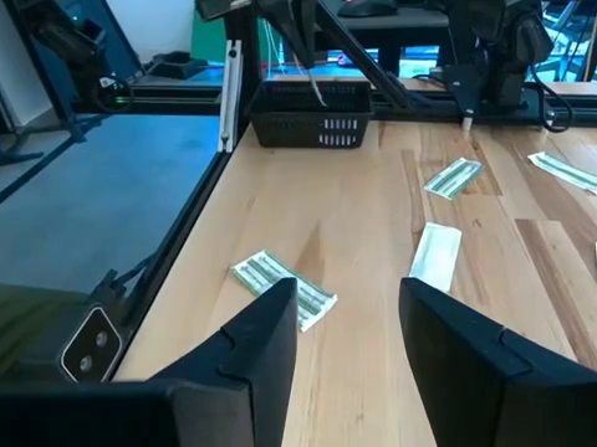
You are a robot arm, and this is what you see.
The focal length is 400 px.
> Checking: how far is the white wrapper at <435, 252> from my camera right now in centimeters?
Approx. 36.0 cm.
> In this photo, does the point at <508, 142> lie less than 28 cm from the point the shot was taken from? Yes or no?
No.
> Which is nearest the camera out of the point at <530, 287> and the point at <346, 45>?
The point at <530, 287>.
> For the point at <489, 307> and the point at <129, 55>, whose distance to the camera is larger?
The point at <129, 55>.
> Tell me the distance from the viewpoint to the point at <336, 178>. (in centimeters)
Approx. 46.6 cm.
> In the actual world, the white wrapper at <435, 252> is how far from the point at <129, 55> in centimeters?
Approx. 324.5 cm.
> What's the depth to the point at <327, 162> in centimeters?
Approx. 49.5 cm.
> What's the spatial distance between the point at <346, 45> and the point at <508, 142> in centimeters?
Approx. 24.8 cm.
